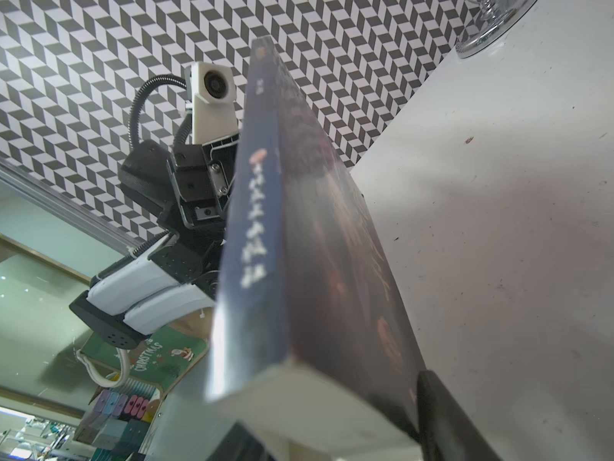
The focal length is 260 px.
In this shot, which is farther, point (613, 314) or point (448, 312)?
point (448, 312)

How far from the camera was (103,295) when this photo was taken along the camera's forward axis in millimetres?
381

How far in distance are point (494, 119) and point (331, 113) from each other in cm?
38.2

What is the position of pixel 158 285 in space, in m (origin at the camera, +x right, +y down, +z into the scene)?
(-0.200, 0.071, 0.368)

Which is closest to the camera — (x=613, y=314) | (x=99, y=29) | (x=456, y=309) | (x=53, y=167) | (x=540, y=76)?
(x=613, y=314)

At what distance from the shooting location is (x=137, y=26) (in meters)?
0.516

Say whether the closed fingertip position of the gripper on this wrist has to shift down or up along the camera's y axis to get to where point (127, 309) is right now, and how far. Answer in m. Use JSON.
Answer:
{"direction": "down", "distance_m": 0.054}

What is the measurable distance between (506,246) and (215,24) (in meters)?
0.610

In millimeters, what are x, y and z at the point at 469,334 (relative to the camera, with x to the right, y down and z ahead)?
(115, 68, 169)

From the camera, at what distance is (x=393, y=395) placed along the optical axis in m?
0.064

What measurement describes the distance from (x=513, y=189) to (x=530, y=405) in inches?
6.28

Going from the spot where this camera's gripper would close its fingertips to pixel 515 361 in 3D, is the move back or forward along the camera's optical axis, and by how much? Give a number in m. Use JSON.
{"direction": "forward", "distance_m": 0.046}

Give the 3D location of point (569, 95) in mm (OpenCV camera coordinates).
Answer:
(241, -116, 218)

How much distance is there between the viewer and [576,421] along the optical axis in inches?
4.22

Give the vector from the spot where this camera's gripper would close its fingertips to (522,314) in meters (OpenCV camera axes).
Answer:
(0.127, -0.004, 0.057)

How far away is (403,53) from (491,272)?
1.840 ft

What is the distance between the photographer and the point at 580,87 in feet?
0.702

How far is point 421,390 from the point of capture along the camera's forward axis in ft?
0.232

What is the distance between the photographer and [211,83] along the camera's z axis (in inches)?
10.46

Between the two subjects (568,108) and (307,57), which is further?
(307,57)

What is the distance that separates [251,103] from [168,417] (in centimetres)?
67.5

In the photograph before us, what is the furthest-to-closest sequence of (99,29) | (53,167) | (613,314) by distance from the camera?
(53,167) > (99,29) > (613,314)

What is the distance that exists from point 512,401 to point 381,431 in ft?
0.424

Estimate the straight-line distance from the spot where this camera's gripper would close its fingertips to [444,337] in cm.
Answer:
13.2

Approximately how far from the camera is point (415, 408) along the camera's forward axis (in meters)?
0.071

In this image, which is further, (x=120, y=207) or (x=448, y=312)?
(x=120, y=207)

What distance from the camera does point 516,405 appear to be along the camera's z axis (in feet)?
0.420
